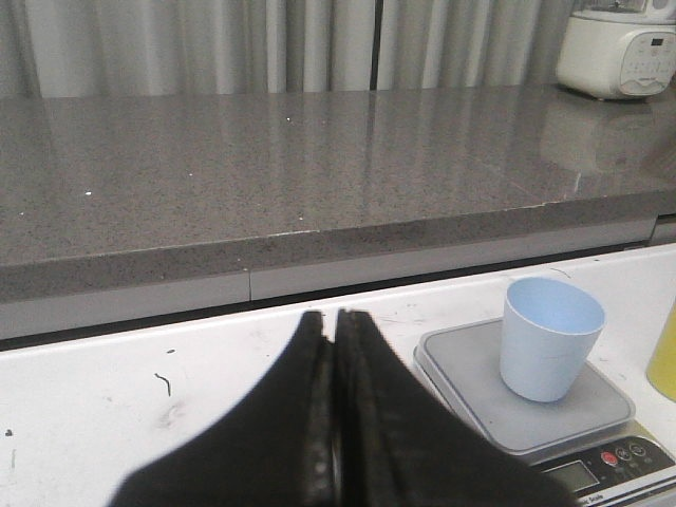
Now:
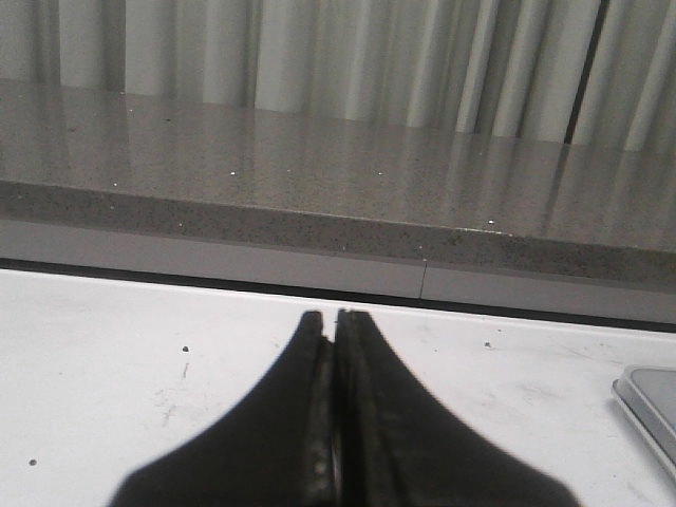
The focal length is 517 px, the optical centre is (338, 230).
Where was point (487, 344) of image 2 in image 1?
hidden
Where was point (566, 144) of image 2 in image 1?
[372, 91]
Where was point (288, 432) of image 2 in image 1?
on the gripper
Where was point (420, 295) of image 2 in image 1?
[250, 297]
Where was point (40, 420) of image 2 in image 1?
out of view
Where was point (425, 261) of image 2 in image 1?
[246, 270]
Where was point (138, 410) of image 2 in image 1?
out of view
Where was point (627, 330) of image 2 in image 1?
[429, 283]
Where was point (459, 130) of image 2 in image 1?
[272, 91]
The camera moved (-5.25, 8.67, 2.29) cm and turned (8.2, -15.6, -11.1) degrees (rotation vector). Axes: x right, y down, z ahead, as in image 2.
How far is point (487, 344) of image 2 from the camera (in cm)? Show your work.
Same point in image 1: hidden, so can't triangulate
Estimated depth ≈ 50.8 cm
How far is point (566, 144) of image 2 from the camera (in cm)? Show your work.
Same point in image 1: (372, 91)
Lens distortion: small
Corrected for the turn = (372, 91) rotated by (-8.2, 15.6, 11.1) degrees = (537, 185)
Disparity in y = 185 - 144 = 41 px
Pixels from centre = 185 - 230 = -45 px
Depth = (focal length · move down - pixels from centre · move ahead) / disparity = (517 · 8.67 - (-45) · 2.29) / 41 = (4482.39 - (-103.05)) / 41 = 4585.44 / 41 = 111.8 cm
